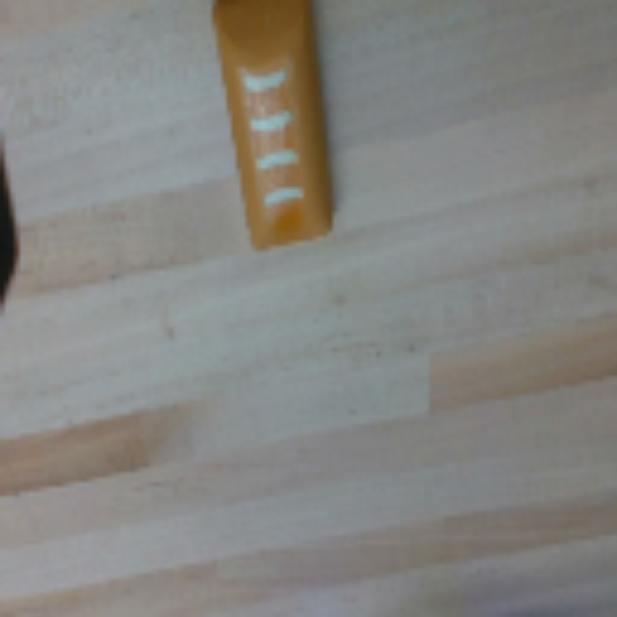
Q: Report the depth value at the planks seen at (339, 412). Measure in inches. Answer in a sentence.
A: The planks seen at (339, 412) appears at a camera distance of 15.8 inches.
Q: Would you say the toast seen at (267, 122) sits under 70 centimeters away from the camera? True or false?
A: true
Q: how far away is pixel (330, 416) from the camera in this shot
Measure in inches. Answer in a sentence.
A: From the lens, pixel (330, 416) is about 15.8 inches away.
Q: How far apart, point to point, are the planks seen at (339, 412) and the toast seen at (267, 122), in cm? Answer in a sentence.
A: The distance of the planks seen at (339, 412) from the toast seen at (267, 122) is about 16.4 centimeters.
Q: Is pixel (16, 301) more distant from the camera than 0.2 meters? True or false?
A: true
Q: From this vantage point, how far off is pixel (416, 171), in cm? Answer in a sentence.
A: Measured from the camera, pixel (416, 171) is 33.7 centimeters away.
